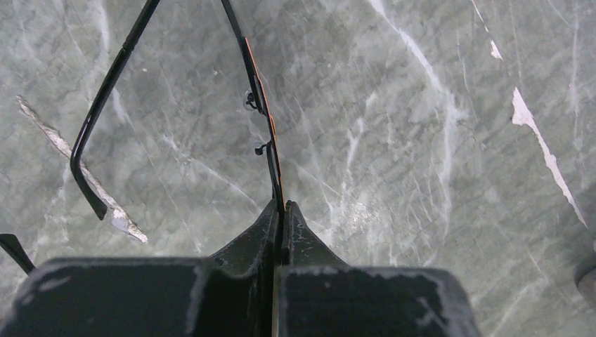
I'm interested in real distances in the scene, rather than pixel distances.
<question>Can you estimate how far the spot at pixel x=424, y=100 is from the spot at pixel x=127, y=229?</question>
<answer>approximately 190 millimetres</answer>
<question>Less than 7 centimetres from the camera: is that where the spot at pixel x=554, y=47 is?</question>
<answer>no</answer>
